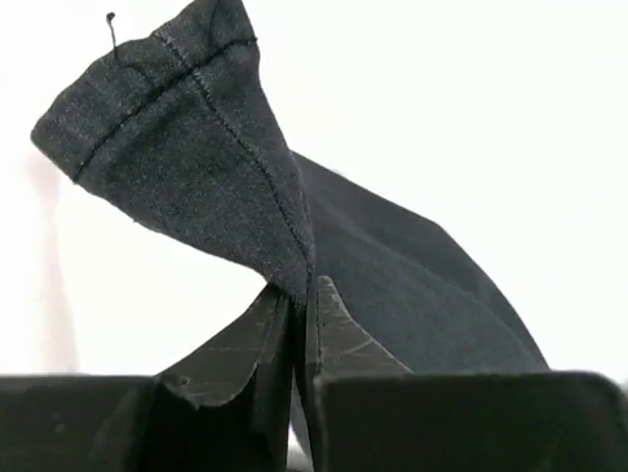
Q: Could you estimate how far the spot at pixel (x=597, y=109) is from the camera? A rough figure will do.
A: roughly 0.36 m
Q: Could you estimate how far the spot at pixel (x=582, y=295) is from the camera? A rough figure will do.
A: roughly 0.35 m
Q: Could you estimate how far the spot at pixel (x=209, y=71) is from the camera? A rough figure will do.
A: roughly 0.14 m
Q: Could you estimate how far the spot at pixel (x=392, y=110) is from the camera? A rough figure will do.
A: roughly 0.40 m
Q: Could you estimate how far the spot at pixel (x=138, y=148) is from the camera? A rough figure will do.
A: roughly 0.14 m
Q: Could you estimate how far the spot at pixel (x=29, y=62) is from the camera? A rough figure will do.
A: roughly 0.48 m
